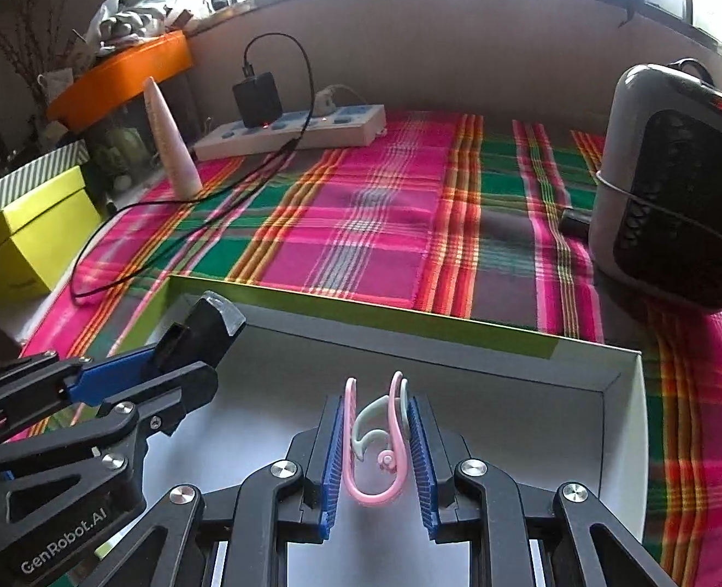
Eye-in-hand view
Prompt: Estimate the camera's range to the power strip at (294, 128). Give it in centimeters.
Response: Depth: 34.3 centimeters.

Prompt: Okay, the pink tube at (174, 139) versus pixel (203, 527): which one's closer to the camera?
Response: The closer one is pixel (203, 527).

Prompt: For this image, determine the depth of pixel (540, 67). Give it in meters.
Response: Depth: 0.322 meters.

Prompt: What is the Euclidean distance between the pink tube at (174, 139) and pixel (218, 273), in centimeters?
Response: It comes to 18.2 centimeters.

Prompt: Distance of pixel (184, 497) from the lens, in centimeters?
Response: Approximately 6.1 centimeters.

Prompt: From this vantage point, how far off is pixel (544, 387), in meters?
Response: Pixel (544, 387) sits about 0.130 meters away.

